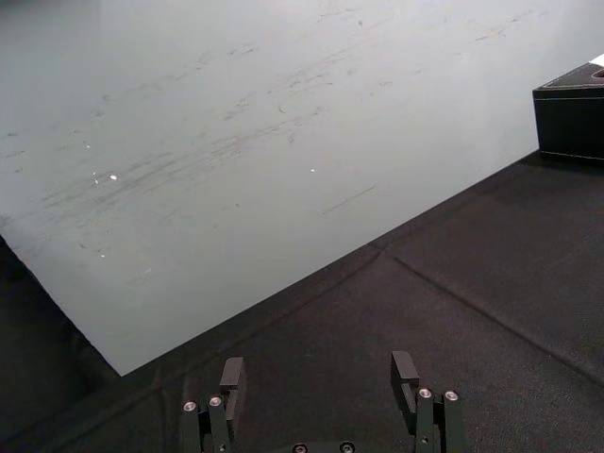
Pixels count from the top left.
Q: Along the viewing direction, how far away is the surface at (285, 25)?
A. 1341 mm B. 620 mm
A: B.
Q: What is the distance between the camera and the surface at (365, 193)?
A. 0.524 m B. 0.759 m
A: B.
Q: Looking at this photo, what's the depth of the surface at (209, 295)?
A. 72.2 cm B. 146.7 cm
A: A.
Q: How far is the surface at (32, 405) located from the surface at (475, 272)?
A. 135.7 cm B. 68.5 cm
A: B.
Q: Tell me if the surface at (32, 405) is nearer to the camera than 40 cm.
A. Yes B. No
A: B.
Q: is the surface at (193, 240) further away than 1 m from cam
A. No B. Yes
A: A.
